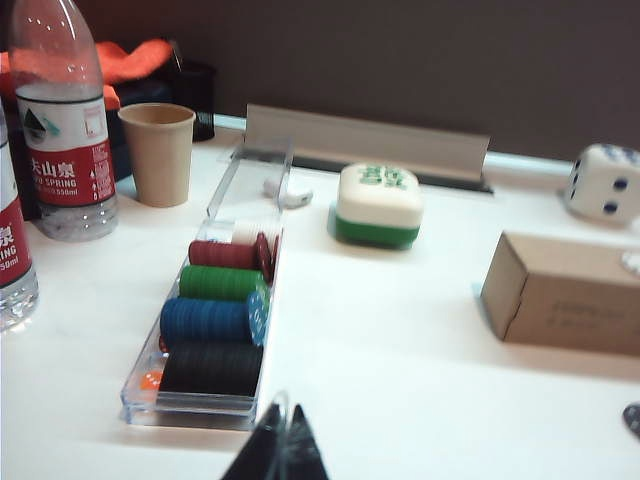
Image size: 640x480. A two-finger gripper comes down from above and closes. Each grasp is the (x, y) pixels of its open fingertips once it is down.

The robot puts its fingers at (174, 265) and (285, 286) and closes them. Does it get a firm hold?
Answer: Yes

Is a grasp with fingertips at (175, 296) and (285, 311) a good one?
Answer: Yes

